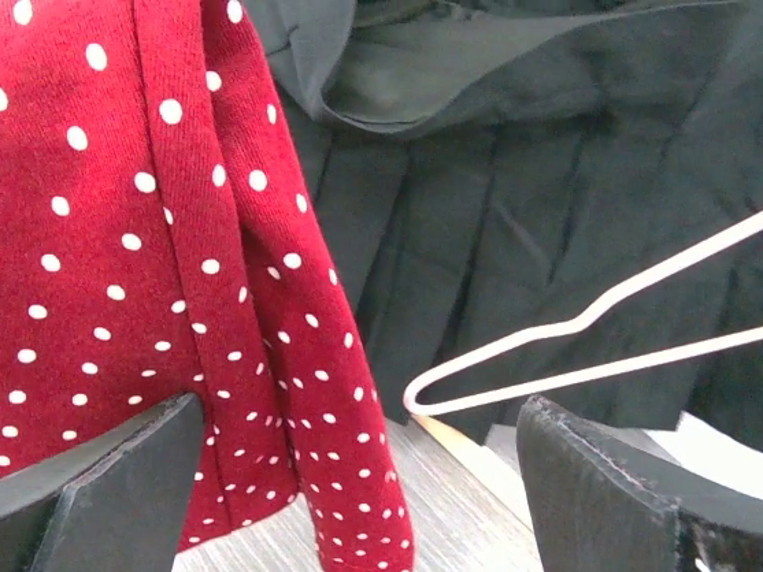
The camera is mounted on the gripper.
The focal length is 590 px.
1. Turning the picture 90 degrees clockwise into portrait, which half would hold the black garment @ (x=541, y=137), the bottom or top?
Bottom.
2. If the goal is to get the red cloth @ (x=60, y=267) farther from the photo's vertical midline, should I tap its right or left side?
Right.
